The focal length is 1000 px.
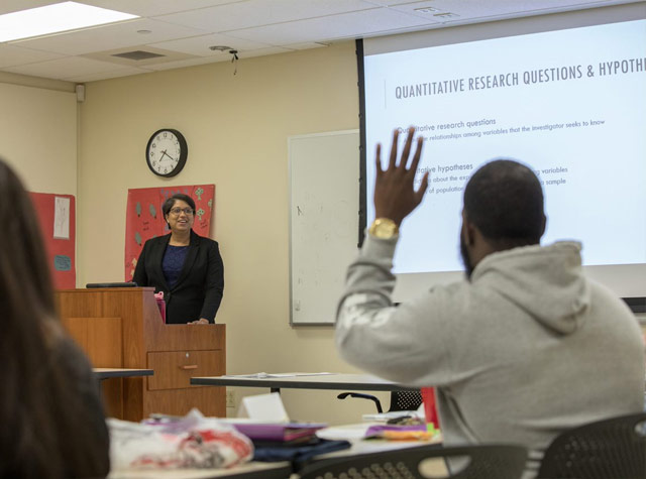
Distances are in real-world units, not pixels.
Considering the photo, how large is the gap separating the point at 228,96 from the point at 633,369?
19.1 ft

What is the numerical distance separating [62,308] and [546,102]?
3.22m

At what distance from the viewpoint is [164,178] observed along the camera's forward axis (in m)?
7.73

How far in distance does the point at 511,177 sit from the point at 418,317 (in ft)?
1.18

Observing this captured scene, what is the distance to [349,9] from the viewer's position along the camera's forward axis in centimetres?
589

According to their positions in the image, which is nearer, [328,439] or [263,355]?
[328,439]

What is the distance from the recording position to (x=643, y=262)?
18.8ft

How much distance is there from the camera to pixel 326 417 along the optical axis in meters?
7.00

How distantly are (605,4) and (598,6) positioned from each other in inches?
2.0

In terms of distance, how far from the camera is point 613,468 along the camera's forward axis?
5.92ft

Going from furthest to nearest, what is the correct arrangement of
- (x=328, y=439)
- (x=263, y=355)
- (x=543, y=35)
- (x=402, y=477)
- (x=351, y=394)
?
(x=263, y=355), (x=543, y=35), (x=351, y=394), (x=328, y=439), (x=402, y=477)

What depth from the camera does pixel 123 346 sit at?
5660mm

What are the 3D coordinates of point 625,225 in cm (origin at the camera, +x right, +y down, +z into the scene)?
(176, -8, 578)

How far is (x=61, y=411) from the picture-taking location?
1212 millimetres

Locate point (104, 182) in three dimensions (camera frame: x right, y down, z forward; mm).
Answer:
(-1773, -467, 8078)

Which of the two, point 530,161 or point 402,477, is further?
point 530,161

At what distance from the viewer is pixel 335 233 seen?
6.85 meters

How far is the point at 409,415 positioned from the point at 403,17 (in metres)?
3.68

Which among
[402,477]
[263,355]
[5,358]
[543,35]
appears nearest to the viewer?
[5,358]

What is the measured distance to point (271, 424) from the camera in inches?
79.2

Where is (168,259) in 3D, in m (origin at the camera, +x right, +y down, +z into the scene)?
(-1.04, 0.14, 6.67)

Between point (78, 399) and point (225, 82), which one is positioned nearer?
point (78, 399)

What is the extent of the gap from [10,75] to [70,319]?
2.68 metres
